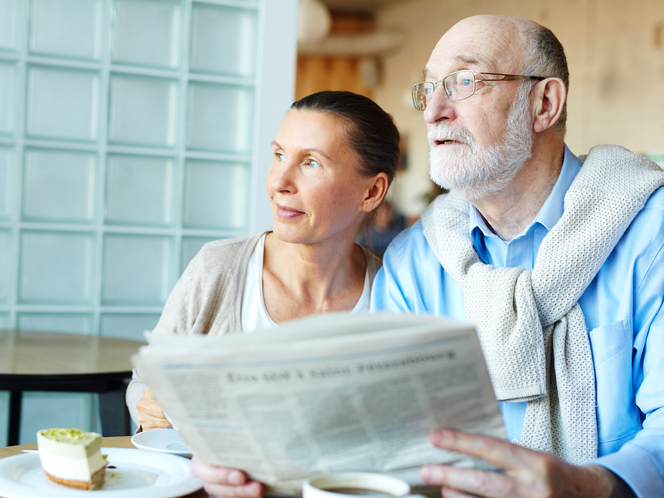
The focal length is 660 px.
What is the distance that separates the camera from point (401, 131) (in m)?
9.06

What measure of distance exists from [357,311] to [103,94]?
1.61m

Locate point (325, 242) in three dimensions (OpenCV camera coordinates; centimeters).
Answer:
(-2, -1, 162)

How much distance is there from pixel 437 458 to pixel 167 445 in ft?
1.44

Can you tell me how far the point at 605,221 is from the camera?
3.77 feet

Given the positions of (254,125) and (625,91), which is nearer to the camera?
(254,125)

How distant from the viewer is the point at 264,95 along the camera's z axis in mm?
2692

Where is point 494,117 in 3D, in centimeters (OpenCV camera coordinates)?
(32, -26, 132)

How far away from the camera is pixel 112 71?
254 centimetres

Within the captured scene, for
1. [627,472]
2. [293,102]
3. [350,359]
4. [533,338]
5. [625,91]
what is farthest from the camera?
[625,91]

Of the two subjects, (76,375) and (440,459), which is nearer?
(440,459)

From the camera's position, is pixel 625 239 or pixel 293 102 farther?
pixel 293 102

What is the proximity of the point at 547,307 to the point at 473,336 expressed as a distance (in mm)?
548

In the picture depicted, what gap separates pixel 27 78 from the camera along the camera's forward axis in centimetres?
245

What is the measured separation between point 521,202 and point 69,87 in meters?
1.86

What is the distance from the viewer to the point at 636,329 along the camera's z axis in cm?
114

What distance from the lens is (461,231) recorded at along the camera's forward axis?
54.7 inches

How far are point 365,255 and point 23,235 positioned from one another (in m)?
1.40

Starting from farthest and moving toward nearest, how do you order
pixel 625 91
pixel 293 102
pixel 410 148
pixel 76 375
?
pixel 410 148, pixel 625 91, pixel 293 102, pixel 76 375

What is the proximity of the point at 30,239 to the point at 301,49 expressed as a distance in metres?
7.36

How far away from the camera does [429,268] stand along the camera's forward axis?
140 cm

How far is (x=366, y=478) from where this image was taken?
717mm

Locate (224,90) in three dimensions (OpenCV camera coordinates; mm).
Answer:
(-441, -647, 2725)
